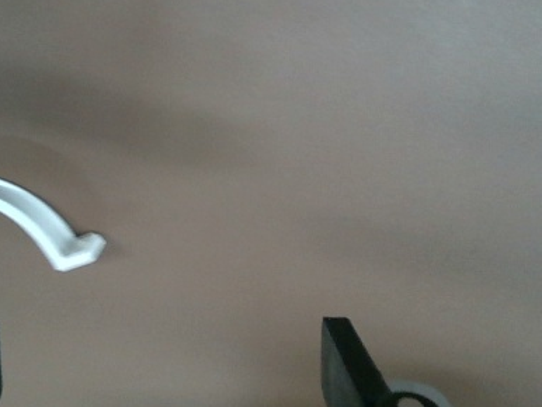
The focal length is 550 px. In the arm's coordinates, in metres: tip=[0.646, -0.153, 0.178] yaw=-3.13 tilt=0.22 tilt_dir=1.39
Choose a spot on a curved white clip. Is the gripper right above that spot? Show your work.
Curved white clip: at (68, 250)
Going straight down, the gripper lands at: (193, 135)
Error right in the picture ≈ -0.082 m
Error up in the picture ≈ -0.074 m
Picture right, in the arm's axes = (cos(yaw), sin(yaw)) = (cos(-3.13), sin(-3.13)) = (-1.000, -0.012)
Picture up, in the arm's axes = (-sin(yaw), cos(yaw)) = (0.012, -1.000)
Move = error right × picture right + error up × picture up = -0.082 × (-1.000, -0.012) + (-0.074) × (0.012, -1.000) = (0.081, 0.075) m
Goal = tip + move = (0.646, -0.153) + (0.081, 0.075) = (0.727, -0.078) m
Distance to move = √(0.081² + 0.075²) = 0.110 m
Lined up (within 0.02 m)? 0.110 ≥ 0.02, so no
